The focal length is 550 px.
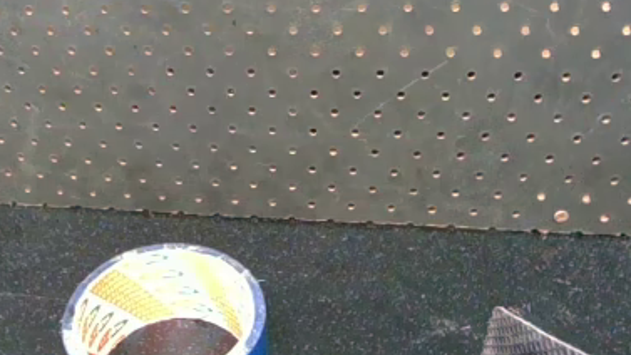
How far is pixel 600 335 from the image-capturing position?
309 millimetres

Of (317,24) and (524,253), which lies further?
(524,253)

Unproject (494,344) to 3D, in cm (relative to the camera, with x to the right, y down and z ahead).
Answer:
(3.1, 2.9, 10.3)

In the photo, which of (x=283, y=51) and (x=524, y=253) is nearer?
(x=283, y=51)

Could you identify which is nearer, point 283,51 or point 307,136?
point 283,51

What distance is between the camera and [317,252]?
354mm

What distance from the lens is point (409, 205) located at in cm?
36.9

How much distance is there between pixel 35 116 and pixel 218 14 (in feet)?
0.487

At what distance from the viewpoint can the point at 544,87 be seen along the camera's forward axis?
33.2 centimetres

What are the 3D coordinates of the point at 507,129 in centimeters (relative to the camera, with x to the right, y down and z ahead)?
(11.2, -2.9, 34.3)

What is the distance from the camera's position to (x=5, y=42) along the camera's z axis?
328mm

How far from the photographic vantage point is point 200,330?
29.5 cm

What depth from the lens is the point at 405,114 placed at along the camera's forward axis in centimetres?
34.1

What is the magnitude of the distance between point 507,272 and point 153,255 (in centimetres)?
20.8

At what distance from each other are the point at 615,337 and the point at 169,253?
23.1 cm

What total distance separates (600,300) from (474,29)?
0.539 ft

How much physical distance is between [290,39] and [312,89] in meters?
0.034

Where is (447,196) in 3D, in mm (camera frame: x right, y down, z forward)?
(82, 12, 365)

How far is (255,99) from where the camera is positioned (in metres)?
0.340

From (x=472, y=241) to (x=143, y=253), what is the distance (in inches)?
8.23

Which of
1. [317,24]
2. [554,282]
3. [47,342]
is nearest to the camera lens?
[47,342]

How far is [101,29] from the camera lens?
0.322m

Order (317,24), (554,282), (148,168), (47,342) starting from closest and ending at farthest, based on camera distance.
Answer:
(47,342) < (317,24) < (554,282) < (148,168)
